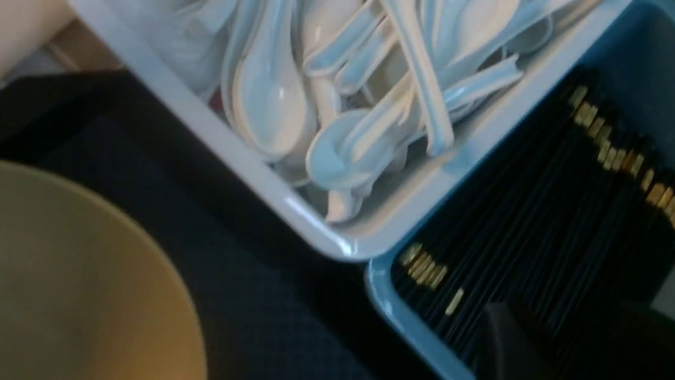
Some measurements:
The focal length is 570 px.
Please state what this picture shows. The picture shows a white container of white spoons beside a blue container of black chopsticks, with part of a round, tan object at the left.
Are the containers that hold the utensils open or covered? The containers are open, with their contents visible.
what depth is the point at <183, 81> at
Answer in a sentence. Judging by eye, the point at <183, 81> is 31.5 centimeters from the camera.
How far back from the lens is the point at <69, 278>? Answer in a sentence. The distance from the camera to the point at <69, 278> is 32.7 centimeters.
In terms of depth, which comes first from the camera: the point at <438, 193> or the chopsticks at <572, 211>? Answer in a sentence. The point at <438, 193> and the chopsticks at <572, 211> differ in depth, and the closer of them is the point at <438, 193>.
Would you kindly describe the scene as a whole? A white container holding a pile of white spoons is at the top, and a blue container holding dark chopsticks with gold-coloured bands is at the right. Part of a large, round, tan object appears at the lower left. The surface between them is dark, and the image is somewhat blurry.
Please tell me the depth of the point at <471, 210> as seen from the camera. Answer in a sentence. The point at <471, 210> has a depth from the camera of 41.2 centimeters.
